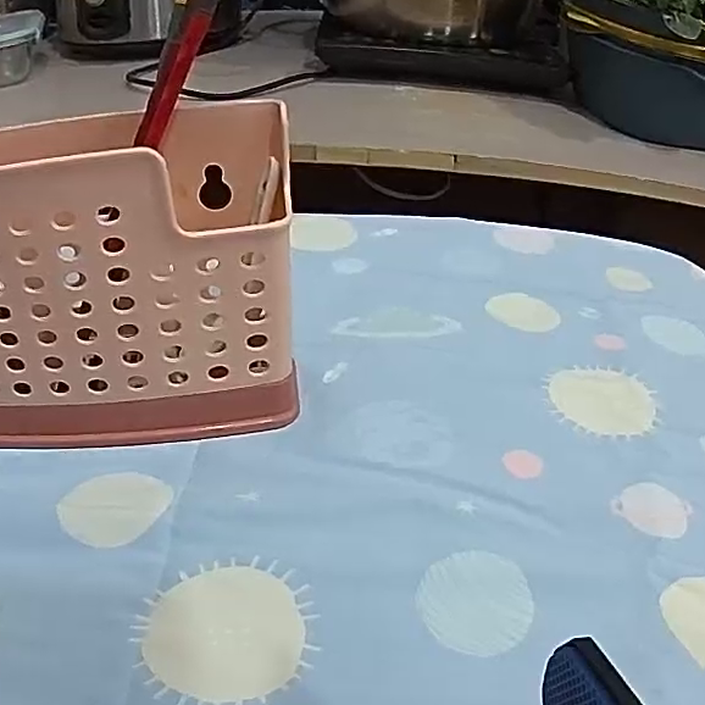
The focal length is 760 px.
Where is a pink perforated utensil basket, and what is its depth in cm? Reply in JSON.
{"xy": [96, 287], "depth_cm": 31.9}
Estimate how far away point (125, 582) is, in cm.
30.6
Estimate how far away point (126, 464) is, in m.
0.36
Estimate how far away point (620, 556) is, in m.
0.29
